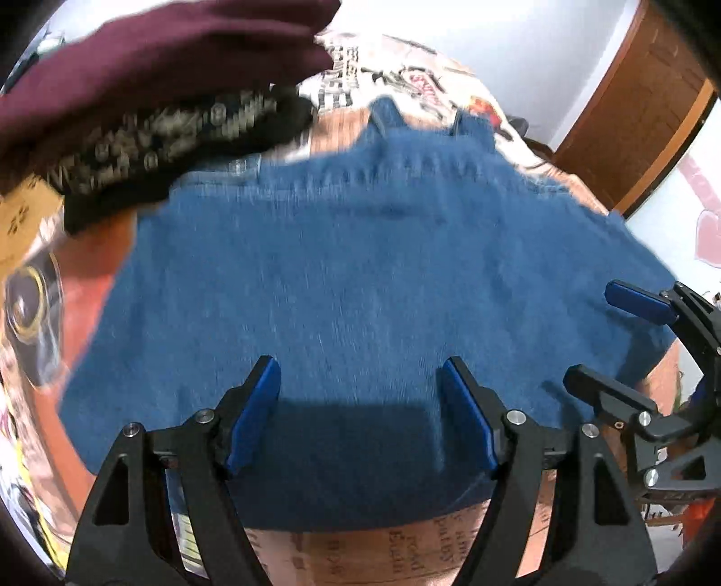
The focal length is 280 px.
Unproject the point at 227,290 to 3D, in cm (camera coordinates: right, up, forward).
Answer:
(-7.5, 0.0, 14.2)

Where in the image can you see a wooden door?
(631, 104)

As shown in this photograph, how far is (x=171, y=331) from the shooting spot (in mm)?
127

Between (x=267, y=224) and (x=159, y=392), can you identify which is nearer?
(x=159, y=392)

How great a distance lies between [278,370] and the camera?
0.374 ft

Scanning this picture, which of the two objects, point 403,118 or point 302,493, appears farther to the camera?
point 403,118

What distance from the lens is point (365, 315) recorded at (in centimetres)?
14.2

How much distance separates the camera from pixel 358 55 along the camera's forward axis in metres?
0.389

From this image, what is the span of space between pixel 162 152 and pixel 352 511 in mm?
250

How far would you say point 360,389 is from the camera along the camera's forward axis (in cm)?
12.5

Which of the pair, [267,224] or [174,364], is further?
[267,224]

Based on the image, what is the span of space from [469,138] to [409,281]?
158 millimetres

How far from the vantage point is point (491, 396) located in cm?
8.4

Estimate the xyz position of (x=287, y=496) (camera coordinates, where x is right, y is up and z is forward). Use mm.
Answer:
(-32, -89, 94)

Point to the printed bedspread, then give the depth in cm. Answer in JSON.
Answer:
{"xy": [405, 85], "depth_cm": 41.0}

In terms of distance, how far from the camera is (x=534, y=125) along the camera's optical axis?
4.810ft

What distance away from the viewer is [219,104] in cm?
13.9

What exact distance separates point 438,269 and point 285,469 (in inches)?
5.29

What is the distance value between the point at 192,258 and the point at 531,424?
0.183 m
